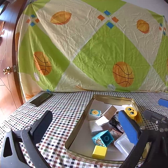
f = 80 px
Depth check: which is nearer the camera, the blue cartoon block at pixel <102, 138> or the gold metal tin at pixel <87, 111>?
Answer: Comparing the blue cartoon block at pixel <102, 138> with the gold metal tin at pixel <87, 111>, the nearer to the camera is the blue cartoon block.
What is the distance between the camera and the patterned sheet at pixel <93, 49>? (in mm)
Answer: The camera sees the patterned sheet at pixel <93, 49> at a depth of 405 mm.
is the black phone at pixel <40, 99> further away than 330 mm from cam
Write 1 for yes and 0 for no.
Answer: 1
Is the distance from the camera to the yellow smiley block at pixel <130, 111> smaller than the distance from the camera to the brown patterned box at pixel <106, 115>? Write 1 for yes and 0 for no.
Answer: 0
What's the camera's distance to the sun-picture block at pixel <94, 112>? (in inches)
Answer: In this image, the depth of the sun-picture block at pixel <94, 112> is roughly 9.9 in.
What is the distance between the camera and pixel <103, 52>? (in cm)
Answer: Seen from the camera, pixel <103, 52> lies at a depth of 40.6 cm.
